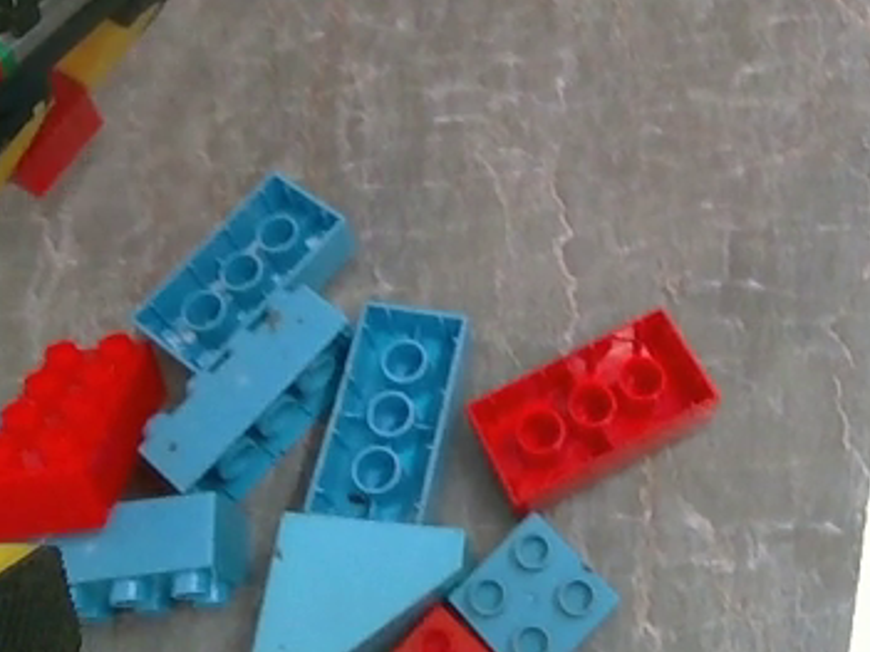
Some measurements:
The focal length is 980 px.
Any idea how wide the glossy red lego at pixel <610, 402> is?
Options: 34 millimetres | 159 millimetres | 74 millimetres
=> 34 millimetres
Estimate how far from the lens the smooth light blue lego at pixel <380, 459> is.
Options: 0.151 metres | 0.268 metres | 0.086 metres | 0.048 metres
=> 0.268 metres
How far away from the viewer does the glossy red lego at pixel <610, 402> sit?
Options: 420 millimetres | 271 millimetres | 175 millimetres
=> 271 millimetres
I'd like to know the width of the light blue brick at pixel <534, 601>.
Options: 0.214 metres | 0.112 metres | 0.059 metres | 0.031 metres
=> 0.031 metres
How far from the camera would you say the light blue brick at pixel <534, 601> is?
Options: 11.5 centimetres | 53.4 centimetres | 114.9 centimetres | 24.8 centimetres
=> 24.8 centimetres
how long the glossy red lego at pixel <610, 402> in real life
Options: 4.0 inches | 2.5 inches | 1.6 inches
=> 2.5 inches
